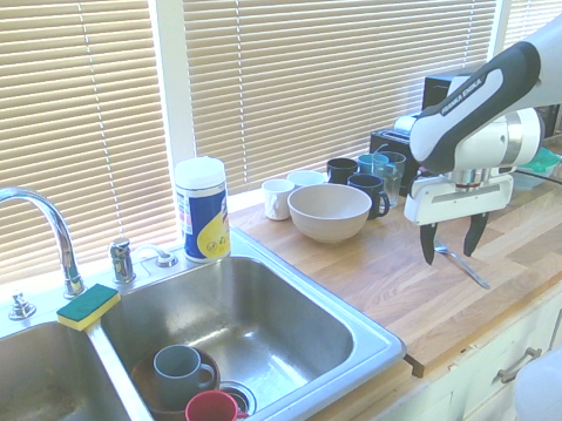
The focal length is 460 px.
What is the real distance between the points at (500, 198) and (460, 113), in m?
0.325
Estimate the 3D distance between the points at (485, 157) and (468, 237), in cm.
27.4
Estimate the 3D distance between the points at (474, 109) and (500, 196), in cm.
34.0
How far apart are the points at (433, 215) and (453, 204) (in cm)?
4.0
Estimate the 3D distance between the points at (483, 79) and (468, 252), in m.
0.445
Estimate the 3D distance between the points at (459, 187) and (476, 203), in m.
0.063
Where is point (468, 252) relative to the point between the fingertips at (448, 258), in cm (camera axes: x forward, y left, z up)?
0.1, -3.9, 1.1
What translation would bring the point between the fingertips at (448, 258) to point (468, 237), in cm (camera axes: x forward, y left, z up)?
-0.5, -3.5, 4.1
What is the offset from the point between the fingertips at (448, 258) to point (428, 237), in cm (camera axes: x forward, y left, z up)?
-4.7, 5.9, 4.5
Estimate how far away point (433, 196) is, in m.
0.793
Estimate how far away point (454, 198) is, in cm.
80.4
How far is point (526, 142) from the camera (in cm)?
64.3
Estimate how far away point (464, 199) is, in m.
0.809
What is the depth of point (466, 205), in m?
0.815
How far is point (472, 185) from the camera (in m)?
0.786
